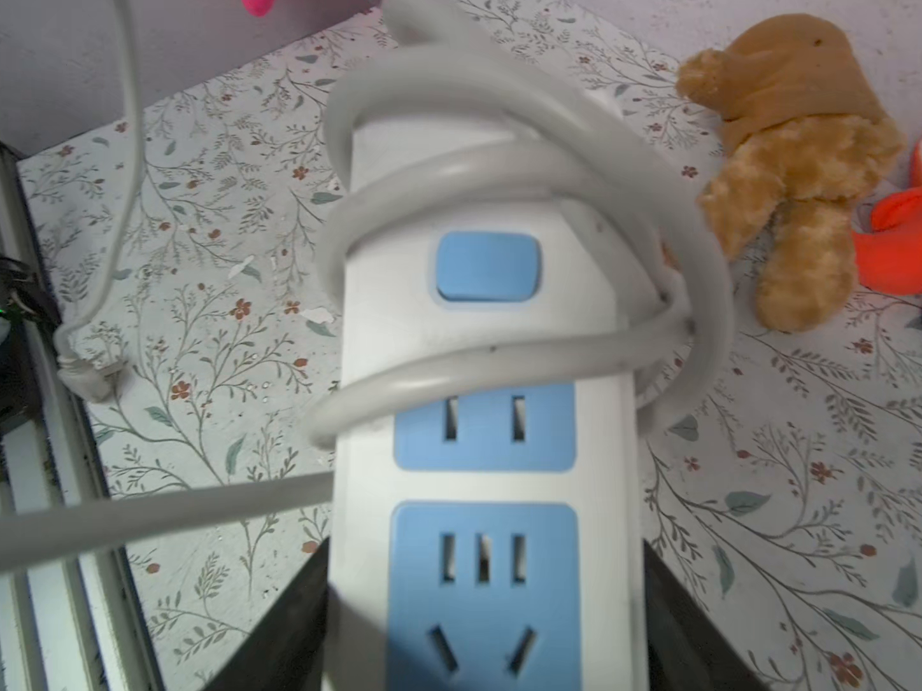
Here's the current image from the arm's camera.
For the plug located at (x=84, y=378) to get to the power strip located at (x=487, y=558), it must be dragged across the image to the right.
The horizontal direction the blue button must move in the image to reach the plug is left.
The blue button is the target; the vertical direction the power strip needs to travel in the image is up.
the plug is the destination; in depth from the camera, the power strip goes farther
